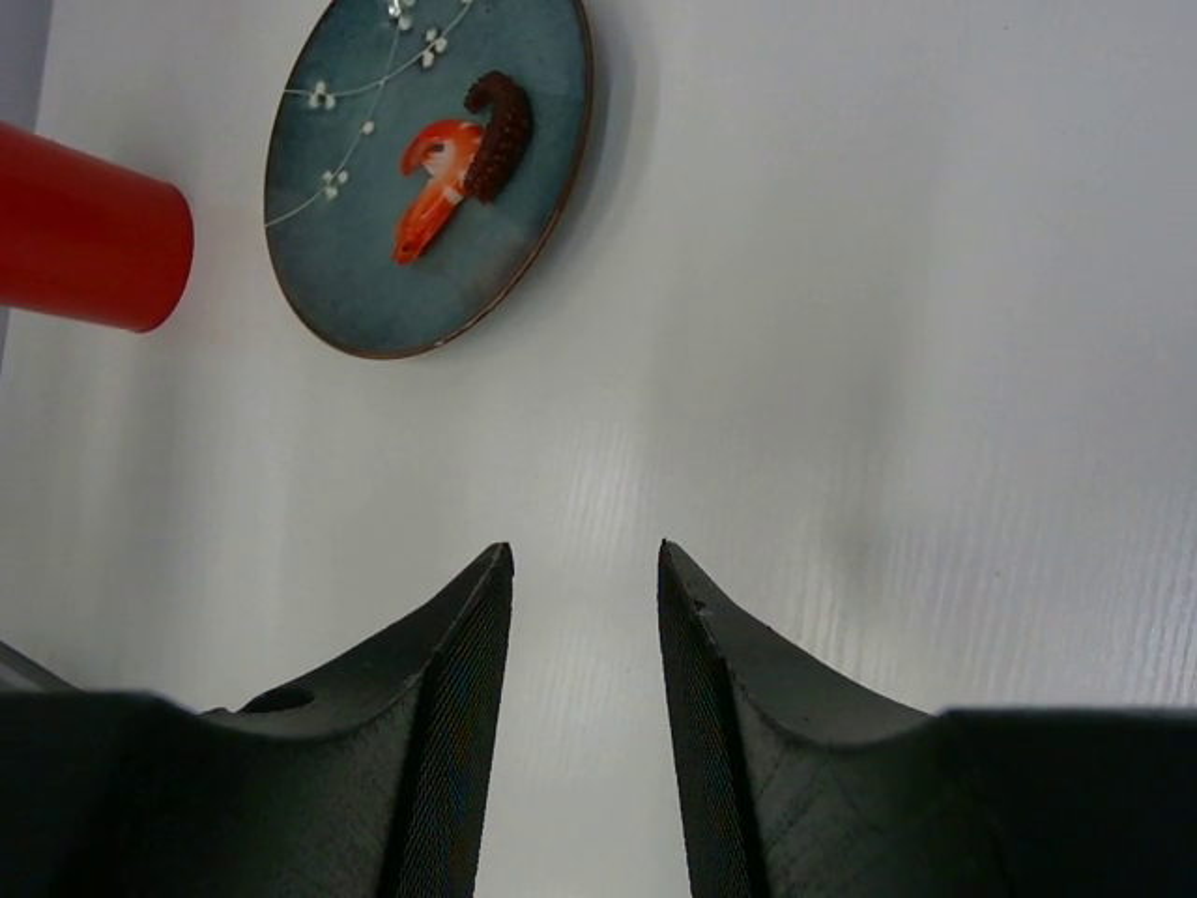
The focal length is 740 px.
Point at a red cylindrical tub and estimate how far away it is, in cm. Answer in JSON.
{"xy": [98, 238], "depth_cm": 43.2}
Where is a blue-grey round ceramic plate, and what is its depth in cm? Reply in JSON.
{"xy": [414, 204], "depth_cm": 35.1}
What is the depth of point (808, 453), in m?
0.269
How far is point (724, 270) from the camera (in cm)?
29.0
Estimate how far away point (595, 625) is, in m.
0.311
